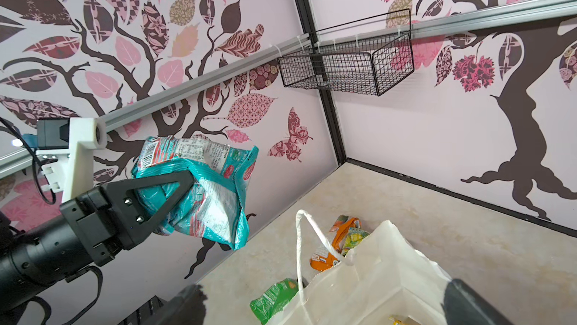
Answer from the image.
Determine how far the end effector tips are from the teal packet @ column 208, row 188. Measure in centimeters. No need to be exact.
about 24 cm
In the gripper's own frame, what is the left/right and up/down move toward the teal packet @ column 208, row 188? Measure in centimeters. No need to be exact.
13 cm to the left / 8 cm down
